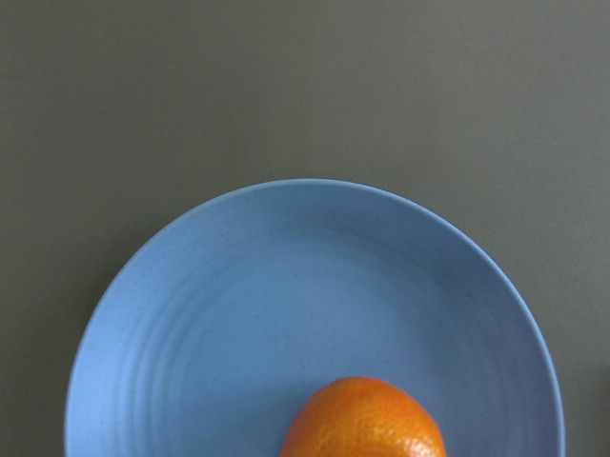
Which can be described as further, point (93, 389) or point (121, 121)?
point (121, 121)

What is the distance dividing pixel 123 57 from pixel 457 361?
9.90 inches

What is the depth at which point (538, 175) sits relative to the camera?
9.24 inches

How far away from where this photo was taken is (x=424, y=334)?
0.730ft

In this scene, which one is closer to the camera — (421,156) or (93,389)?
(93,389)

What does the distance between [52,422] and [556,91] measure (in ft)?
1.073

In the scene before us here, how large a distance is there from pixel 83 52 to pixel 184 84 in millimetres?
67

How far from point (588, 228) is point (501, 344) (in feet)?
0.264

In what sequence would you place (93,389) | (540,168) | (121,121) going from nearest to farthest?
1. (93,389)
2. (540,168)
3. (121,121)

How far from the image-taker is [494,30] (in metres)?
0.247

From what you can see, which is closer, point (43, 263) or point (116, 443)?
point (116, 443)

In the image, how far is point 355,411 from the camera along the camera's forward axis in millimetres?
180

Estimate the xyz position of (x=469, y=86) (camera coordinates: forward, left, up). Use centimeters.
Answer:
(24.4, -9.0, 7.8)

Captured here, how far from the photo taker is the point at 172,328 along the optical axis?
0.733 ft

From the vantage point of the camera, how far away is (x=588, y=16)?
0.799ft

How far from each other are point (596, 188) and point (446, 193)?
0.254ft

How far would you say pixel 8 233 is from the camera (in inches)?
9.93

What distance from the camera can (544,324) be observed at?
225 mm

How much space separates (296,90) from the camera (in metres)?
0.250

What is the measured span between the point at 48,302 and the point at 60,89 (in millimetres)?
125

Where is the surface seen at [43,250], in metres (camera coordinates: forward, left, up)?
(0.250, 0.149, -0.014)

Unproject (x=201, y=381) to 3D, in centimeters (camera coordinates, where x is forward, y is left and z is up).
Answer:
(22.6, 5.4, -7.9)

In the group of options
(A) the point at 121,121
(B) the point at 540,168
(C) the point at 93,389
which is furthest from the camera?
(A) the point at 121,121
